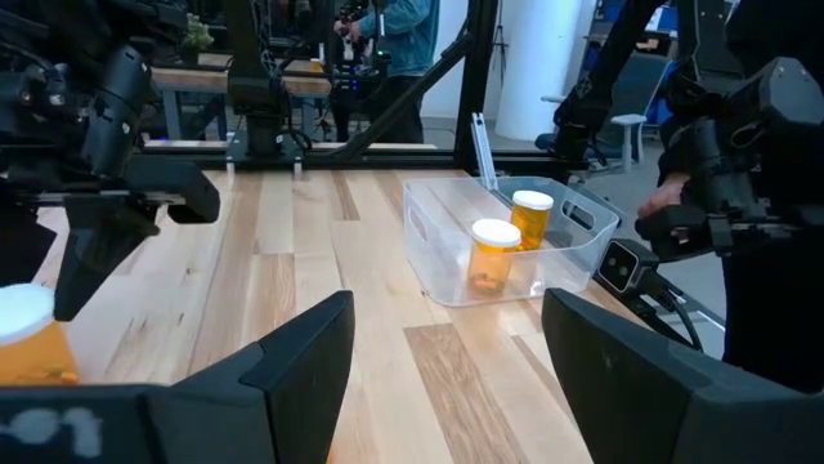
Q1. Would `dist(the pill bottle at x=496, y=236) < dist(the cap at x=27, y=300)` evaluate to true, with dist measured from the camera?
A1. no

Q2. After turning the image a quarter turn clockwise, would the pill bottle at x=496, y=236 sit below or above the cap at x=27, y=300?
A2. below

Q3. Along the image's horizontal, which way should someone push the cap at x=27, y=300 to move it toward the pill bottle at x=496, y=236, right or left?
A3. right

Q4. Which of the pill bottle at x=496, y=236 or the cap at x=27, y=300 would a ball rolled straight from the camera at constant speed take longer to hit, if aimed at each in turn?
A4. the pill bottle

